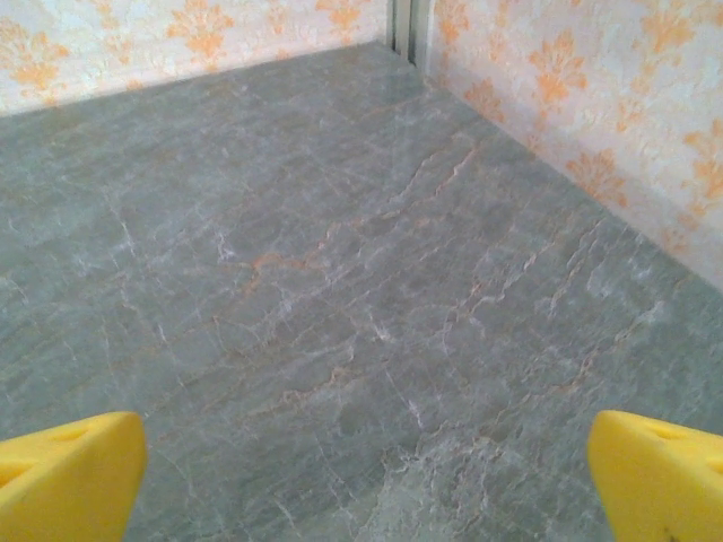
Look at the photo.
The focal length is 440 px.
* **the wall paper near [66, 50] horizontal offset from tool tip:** left: 253 millimetres
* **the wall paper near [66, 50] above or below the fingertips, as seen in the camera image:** above
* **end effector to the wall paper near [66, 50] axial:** 342 millimetres
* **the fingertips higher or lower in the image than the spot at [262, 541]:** higher
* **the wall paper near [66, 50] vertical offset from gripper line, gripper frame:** up: 76 millimetres
